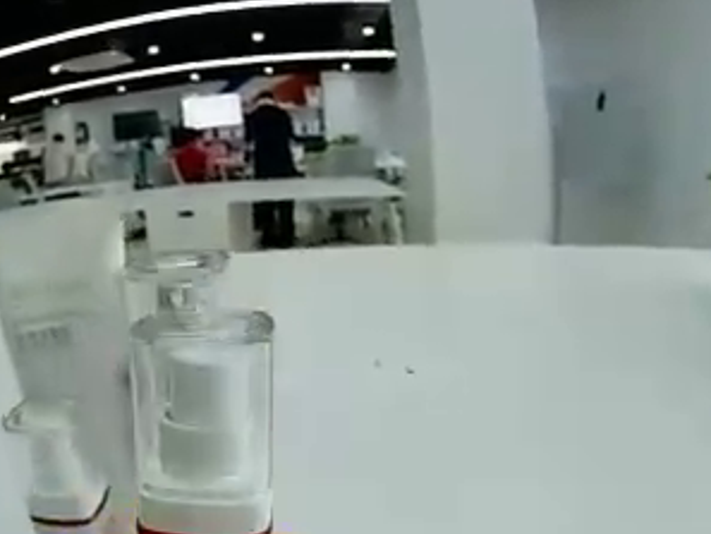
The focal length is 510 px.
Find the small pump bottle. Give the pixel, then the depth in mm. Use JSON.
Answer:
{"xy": [58, 475], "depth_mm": 139}

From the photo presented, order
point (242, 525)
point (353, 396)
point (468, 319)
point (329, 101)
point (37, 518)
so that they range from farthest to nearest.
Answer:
point (329, 101) > point (468, 319) > point (353, 396) > point (37, 518) > point (242, 525)

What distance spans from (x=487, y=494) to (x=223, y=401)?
0.830ft

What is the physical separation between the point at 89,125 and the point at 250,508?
5.88 m

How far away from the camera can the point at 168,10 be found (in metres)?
4.37

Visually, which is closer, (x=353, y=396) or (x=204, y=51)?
(x=353, y=396)

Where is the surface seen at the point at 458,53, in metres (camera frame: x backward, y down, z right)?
(-2.497, -1.113, 0.606)

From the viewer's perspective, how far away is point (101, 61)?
4.68 meters

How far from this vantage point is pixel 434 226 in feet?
8.90

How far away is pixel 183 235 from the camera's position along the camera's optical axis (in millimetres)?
2209

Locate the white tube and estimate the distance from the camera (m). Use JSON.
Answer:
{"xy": [61, 336], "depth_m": 0.155}

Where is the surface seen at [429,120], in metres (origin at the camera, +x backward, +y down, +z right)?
(-2.588, -0.760, 0.421)

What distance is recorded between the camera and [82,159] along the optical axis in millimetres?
4747

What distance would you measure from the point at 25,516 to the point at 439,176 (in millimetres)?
2577

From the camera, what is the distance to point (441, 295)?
0.69 metres

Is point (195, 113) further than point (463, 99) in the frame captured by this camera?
Yes

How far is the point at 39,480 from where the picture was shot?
0.14m

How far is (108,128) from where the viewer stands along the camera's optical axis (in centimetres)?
503.5

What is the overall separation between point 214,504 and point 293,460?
248mm
